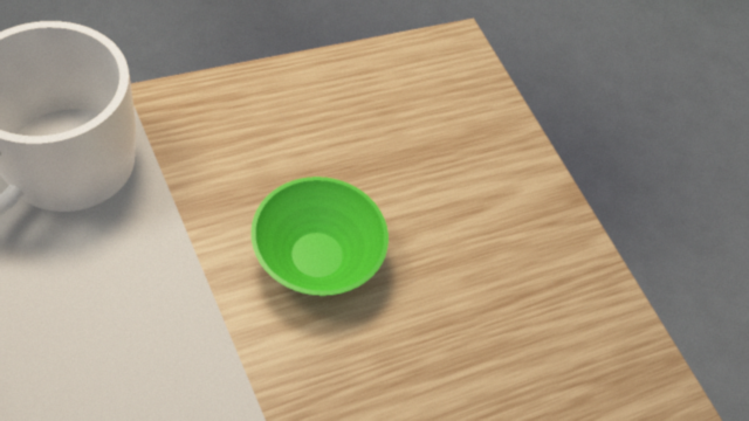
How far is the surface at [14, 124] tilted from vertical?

8 degrees

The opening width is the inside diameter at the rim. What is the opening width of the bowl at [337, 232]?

3.1 inches

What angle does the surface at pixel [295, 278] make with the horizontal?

49 degrees

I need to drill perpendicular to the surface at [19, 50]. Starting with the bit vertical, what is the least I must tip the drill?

89 degrees

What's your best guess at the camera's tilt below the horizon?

56 degrees

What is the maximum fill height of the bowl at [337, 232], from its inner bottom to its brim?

1.1 inches

